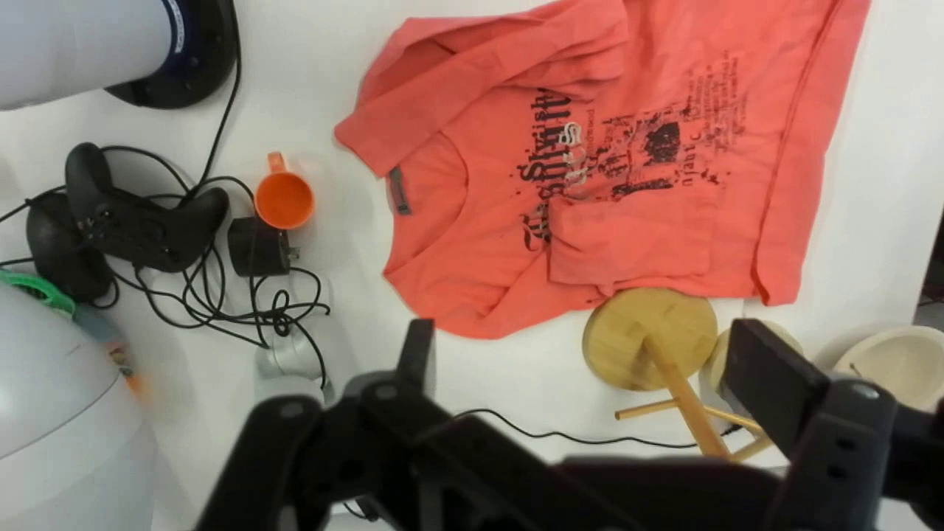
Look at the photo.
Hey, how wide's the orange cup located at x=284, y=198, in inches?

2

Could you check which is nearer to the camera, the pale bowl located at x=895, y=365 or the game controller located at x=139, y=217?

game controller

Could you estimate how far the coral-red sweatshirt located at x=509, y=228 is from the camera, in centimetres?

60

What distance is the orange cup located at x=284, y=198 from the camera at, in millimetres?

555

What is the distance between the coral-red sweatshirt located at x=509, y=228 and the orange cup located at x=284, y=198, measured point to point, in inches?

9

